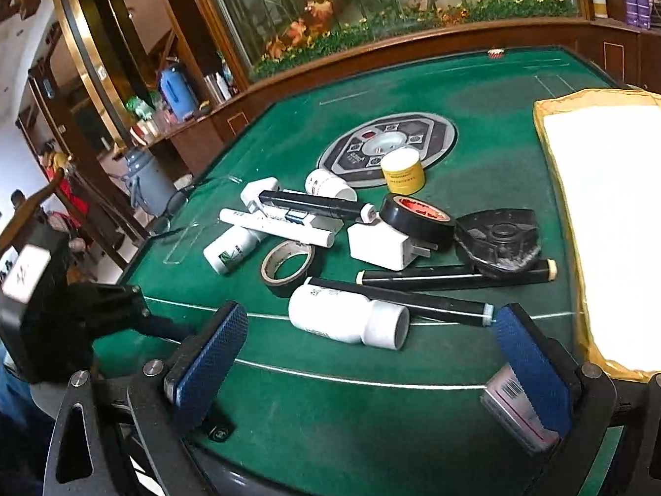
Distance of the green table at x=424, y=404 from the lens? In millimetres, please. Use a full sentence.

The camera sees the green table at x=424, y=404 at a depth of 158 millimetres.

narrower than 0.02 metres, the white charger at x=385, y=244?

No.

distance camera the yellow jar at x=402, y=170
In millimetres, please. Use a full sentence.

Looking through the camera, the yellow jar at x=402, y=170 is about 296 millimetres away.

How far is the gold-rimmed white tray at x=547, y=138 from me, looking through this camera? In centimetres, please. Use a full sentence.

Looking through the camera, the gold-rimmed white tray at x=547, y=138 is about 25.0 centimetres away.

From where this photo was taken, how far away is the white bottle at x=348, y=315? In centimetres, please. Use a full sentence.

The white bottle at x=348, y=315 sits 19.2 centimetres from the camera.

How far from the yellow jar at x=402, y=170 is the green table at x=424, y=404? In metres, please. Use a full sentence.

The green table at x=424, y=404 and the yellow jar at x=402, y=170 are 0.212 metres apart.

